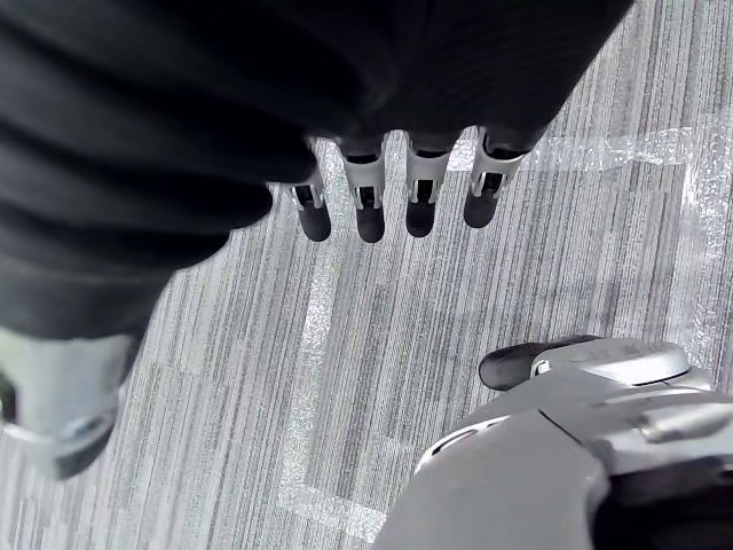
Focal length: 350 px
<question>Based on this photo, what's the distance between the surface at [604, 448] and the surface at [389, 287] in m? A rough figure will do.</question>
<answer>0.47</answer>
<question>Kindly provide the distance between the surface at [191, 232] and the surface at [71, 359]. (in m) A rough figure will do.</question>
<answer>0.04</answer>
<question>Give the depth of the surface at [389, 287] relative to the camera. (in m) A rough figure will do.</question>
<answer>0.58</answer>
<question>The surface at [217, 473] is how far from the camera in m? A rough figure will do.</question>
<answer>0.69</answer>
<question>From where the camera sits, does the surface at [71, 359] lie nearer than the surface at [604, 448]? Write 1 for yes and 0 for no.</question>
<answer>1</answer>
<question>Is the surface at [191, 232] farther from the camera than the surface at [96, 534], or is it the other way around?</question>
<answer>surface at [96, 534]</answer>
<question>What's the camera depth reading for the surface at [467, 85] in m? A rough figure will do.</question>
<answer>0.07</answer>
